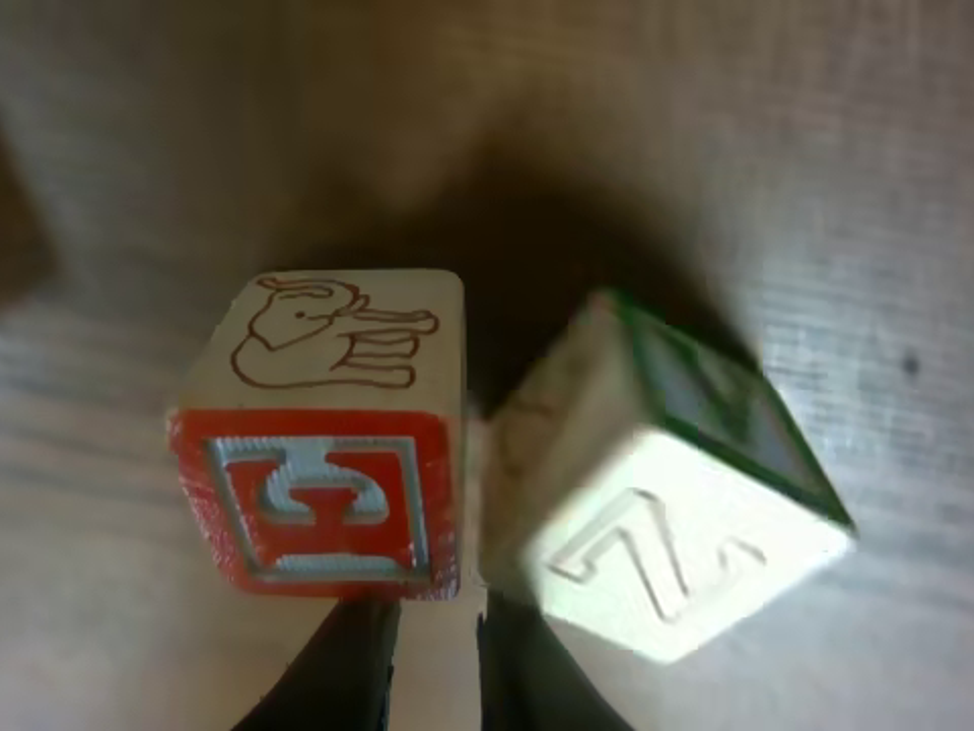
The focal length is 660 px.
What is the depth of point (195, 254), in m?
0.090
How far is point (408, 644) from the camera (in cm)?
13.9
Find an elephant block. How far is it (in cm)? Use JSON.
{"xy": [313, 423], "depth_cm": 6.3}
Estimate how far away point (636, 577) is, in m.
0.076
